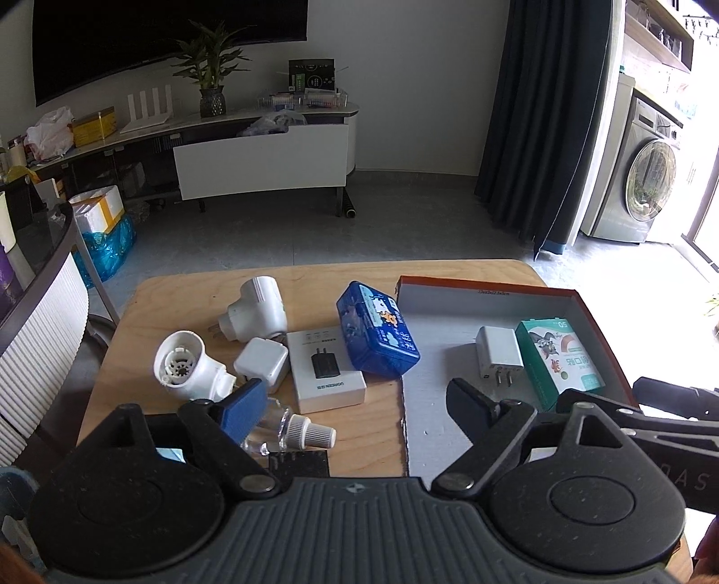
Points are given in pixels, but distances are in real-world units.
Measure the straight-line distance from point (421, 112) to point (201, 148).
932 mm.

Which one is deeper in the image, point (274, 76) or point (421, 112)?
Point (421, 112).

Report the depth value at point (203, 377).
229 mm.

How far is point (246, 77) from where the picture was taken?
1057 mm.

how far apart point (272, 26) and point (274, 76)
223 mm.

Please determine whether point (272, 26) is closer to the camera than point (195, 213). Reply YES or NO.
YES.

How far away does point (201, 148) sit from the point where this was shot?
859 mm.

